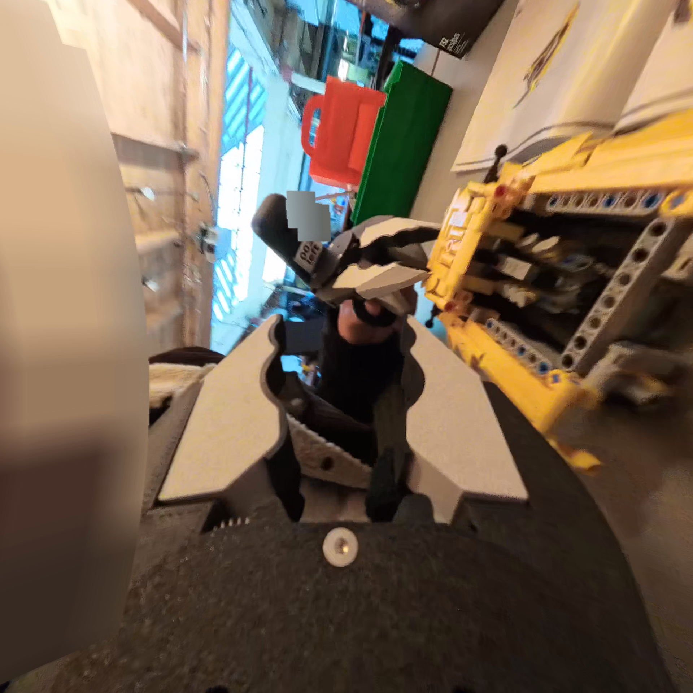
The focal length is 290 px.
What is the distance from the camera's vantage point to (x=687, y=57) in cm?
12.0

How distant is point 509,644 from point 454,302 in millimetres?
154

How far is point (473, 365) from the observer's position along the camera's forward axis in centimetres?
16.6

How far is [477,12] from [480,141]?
0.224 m

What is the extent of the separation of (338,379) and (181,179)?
5828 mm

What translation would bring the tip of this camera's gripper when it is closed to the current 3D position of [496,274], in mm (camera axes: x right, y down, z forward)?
(91, -28, 23)

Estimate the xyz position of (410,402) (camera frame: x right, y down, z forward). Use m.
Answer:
(0.071, 0.062, 0.323)

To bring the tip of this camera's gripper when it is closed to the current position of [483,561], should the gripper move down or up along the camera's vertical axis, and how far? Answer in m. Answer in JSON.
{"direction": "down", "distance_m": 0.050}

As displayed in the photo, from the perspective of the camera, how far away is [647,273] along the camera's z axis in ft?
0.297

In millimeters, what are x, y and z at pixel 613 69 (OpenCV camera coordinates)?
(139, -144, 151)

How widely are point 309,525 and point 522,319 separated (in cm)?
16.4

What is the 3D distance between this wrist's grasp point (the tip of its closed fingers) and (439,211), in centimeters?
34.9

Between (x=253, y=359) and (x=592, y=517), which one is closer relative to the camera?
(x=592, y=517)

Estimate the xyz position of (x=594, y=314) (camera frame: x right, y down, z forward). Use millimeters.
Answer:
(88, -11, 103)

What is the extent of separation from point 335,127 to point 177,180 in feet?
16.341

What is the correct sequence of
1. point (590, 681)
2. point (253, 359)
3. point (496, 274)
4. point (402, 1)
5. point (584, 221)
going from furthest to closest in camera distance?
1. point (402, 1)
2. point (496, 274)
3. point (584, 221)
4. point (253, 359)
5. point (590, 681)

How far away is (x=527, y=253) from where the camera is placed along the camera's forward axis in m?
0.155

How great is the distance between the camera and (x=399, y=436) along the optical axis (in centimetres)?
31.3

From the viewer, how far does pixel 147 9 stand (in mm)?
3253

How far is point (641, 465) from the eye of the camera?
0.382 ft

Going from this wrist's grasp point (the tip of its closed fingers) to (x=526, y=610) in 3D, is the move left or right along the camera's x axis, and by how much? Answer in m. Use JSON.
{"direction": "right", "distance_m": 0.027}

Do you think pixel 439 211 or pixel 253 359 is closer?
pixel 253 359

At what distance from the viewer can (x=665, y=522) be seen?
4.15 inches

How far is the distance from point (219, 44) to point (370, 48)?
2.300m

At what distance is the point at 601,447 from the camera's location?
5.23 inches

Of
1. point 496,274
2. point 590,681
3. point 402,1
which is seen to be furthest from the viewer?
point 402,1
